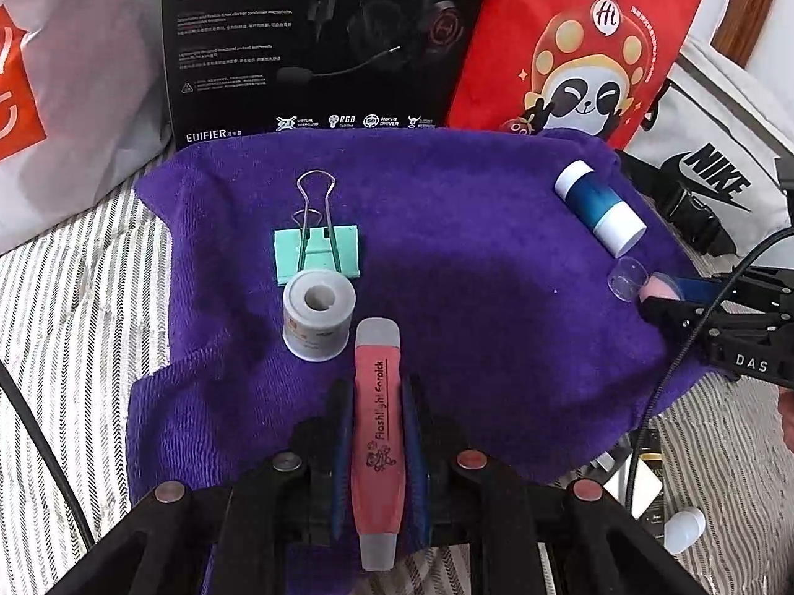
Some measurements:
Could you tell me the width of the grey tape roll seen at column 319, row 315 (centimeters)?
About 2.7 cm, judging by the image.
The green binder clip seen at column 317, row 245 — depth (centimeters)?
Around 18.0 cm.
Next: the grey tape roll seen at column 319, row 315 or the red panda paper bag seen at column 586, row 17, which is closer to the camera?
The grey tape roll is the nearer one.
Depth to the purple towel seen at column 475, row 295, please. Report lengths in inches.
About 7.9 in from the camera.
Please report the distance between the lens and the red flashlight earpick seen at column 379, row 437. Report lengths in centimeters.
About 10.9 cm.
